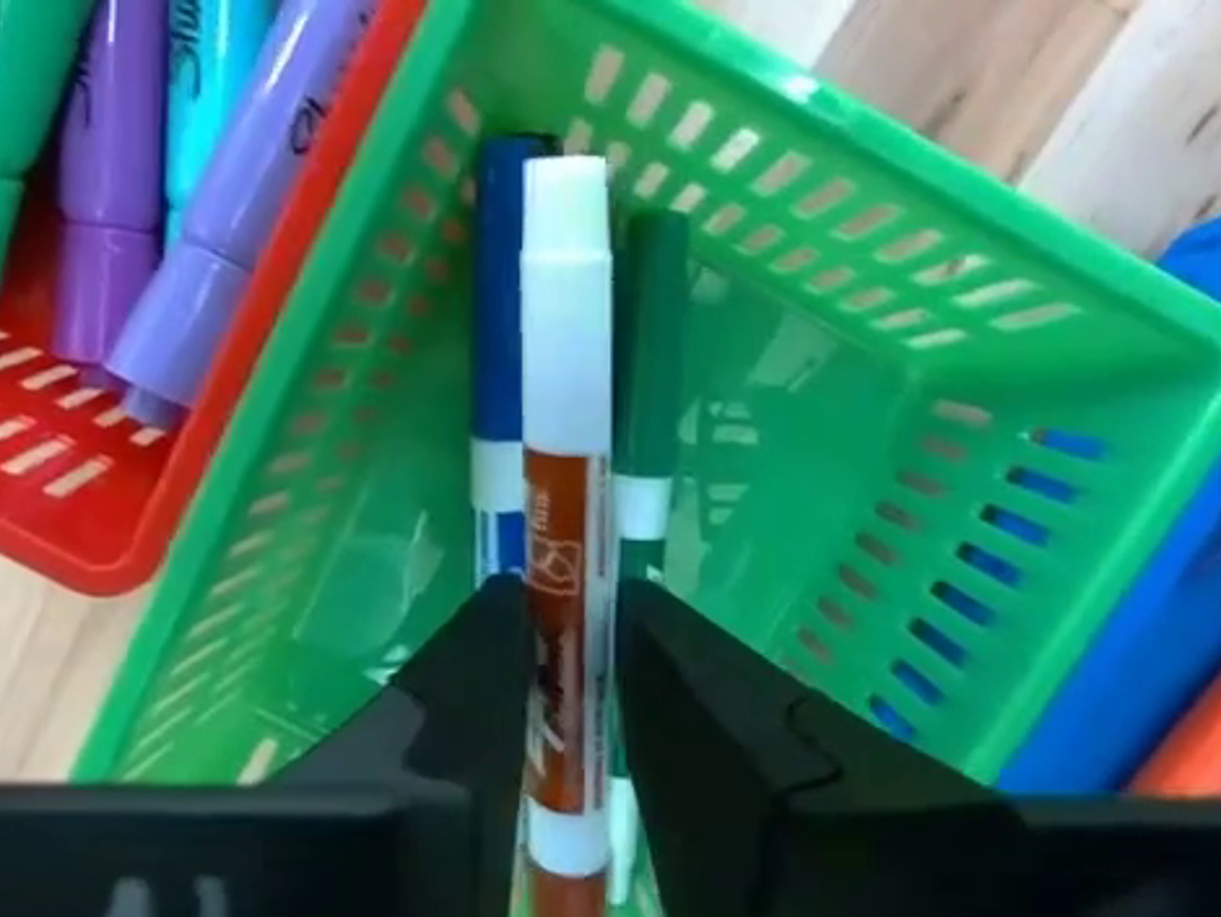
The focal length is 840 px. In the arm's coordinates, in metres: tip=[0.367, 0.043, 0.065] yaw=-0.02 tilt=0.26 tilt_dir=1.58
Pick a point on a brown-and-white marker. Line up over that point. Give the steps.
Brown-and-white marker: at (565, 494)
Where the gripper would land: (586, 623)
Offset right in the picture ≈ -0.003 m
Offset up in the picture ≈ 0.018 m
Picture right, in the arm's axes = (cos(yaw), sin(yaw)) = (cos(-0.02), sin(-0.02)) = (1.000, -0.020)
Picture up, in the arm's axes = (-sin(yaw), cos(yaw)) = (0.020, 1.000)
Move = offset right × picture right + offset up × picture up = -0.003 × (1.000, -0.020) + 0.018 × (0.020, 1.000) = (-0.003, 0.018) m
Target = tip + move = (0.367, 0.043) + (-0.003, 0.018) = (0.364, 0.061) m
Distance to move = √((-0.003)² + 0.018²) = 0.018 m
Lined up already (within 0.02 m)? 0.018 < 0.02, so yes
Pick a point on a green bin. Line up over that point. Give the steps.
Green bin: at (1022, 339)
Where the gripper would land: (586, 623)
Offset right in the picture ≈ 0.066 m
Offset up in the picture ≈ 0.038 m
Picture right, in the arm's axes = (cos(yaw), sin(yaw)) = (cos(-0.02), sin(-0.02)) = (1.000, -0.020)
Picture up, in the arm's axes = (-sin(yaw), cos(yaw)) = (0.020, 1.000)
Move = offset right × picture right + offset up × picture up = 0.066 × (1.000, -0.020) + 0.038 × (0.020, 1.000) = (0.067, 0.037) m
Target = tip + move = (0.367, 0.043) + (0.067, 0.037) = (0.434, 0.080) m
Distance to move = √(0.067² + 0.037²) = 0.077 m
Lined up already (within 0.02 m)? 0.077 ≥ 0.02, so no
